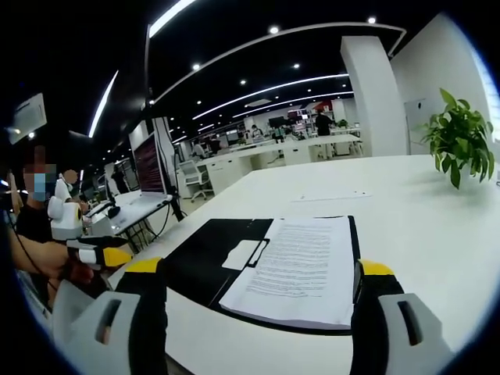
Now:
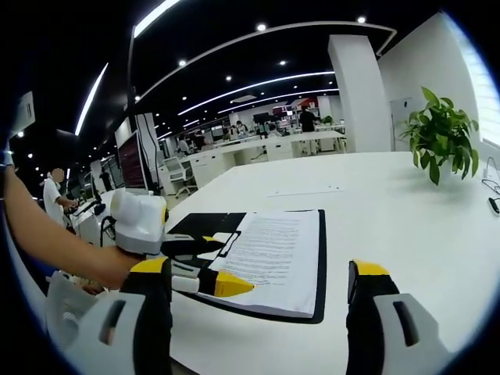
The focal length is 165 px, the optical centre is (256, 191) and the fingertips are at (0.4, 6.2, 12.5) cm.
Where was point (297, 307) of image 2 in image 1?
[338, 320]
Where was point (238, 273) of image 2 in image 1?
[271, 284]
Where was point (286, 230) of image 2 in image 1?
[318, 237]
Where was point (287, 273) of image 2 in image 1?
[324, 284]
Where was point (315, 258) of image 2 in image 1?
[350, 268]
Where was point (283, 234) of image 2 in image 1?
[315, 242]
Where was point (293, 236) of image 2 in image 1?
[326, 244]
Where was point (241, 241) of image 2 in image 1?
[271, 249]
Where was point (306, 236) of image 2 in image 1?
[339, 244]
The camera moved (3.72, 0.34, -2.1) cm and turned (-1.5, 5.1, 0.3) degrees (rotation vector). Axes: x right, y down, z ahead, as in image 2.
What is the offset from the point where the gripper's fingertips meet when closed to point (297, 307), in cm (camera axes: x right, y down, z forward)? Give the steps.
Same point in image 1: (338, 320)
Lens distortion: too large to triangulate
Depth ≈ 18.7 cm
Right of the camera ≈ 5.8 cm
Down from the camera ≈ 16.5 cm
From the fingertips = (right, down, depth) − fingertips = (5.8, 16.5, 18.7) − (0.4, 6.2, 12.5) = (5.4, 10.3, 6.2) cm
If I closed now, would that point be between the fingertips? no
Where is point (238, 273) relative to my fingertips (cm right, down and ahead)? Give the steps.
Same point in image 1: (271, 284)
Lens distortion: too large to triangulate
Depth ≈ 28.1 cm
Right of the camera ≈ -3.3 cm
Down from the camera ≈ 15.2 cm
From the fingertips = (right, down, depth) − fingertips = (-3.3, 15.2, 28.1) − (0.4, 6.2, 12.5) = (-3.7, 9.0, 15.6) cm
If I closed now, would that point be between the fingertips? no
